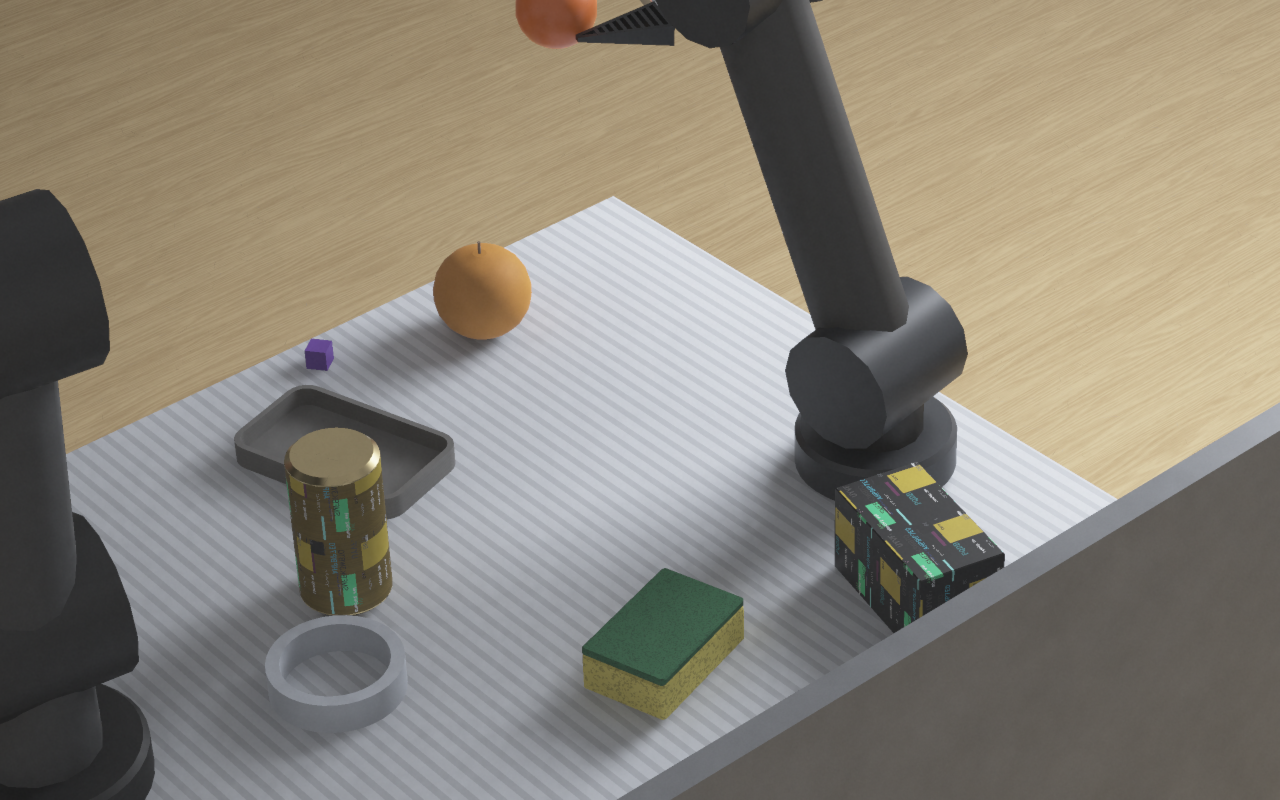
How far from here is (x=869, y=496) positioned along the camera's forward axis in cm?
221.2

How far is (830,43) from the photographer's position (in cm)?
435.0

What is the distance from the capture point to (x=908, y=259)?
3904 mm

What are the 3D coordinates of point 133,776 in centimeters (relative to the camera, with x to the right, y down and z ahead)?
(-32.8, 24.4, 205.9)

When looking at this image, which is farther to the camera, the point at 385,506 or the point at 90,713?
the point at 385,506

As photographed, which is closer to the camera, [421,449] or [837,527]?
[837,527]

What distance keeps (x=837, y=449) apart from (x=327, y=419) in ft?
1.302

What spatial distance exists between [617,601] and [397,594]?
0.157 m

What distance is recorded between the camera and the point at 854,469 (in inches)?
90.52

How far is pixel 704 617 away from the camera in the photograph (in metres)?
2.164

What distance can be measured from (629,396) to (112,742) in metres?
0.543

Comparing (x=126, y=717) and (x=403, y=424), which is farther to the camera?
(x=403, y=424)

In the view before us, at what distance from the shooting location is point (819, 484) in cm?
232.3

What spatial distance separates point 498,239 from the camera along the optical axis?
13.027 feet

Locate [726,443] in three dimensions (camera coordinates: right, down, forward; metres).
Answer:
(0.065, 0.033, 2.388)

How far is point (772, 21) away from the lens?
2187 mm

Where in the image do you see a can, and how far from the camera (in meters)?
[338, 521], 2.181 meters

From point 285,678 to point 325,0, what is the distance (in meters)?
2.444
